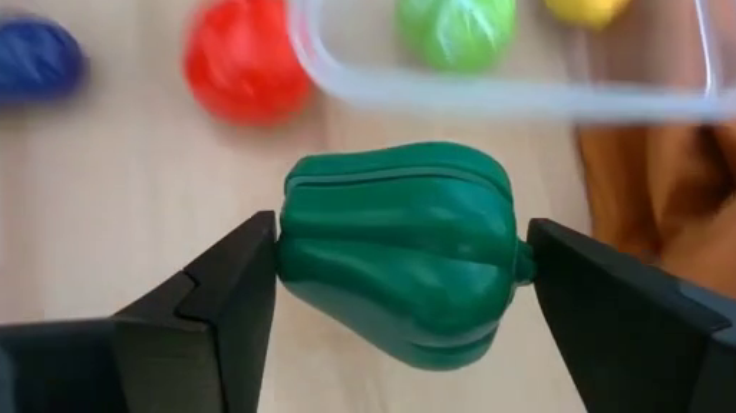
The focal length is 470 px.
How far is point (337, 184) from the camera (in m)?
0.103
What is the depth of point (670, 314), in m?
0.067
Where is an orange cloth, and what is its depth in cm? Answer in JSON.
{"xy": [708, 191], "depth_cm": 19.6}
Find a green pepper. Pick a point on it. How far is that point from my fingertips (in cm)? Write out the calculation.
Where the fingertips would meet: pixel (408, 239), depth ≈ 10.9 cm
Green pepper: pixel (405, 257), depth ≈ 9.3 cm
Forward = object depth - fingertip depth = 9.3 - 10.9 = -1.6 cm
Right of the fingertips ≈ -0.2 cm
Down from the fingertips ≈ 0.1 cm
Distance = √(forward² + right² + down²) = √((-1.6)² + (-0.2)² + 0.1²) = 1.6 cm
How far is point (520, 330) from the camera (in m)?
0.199
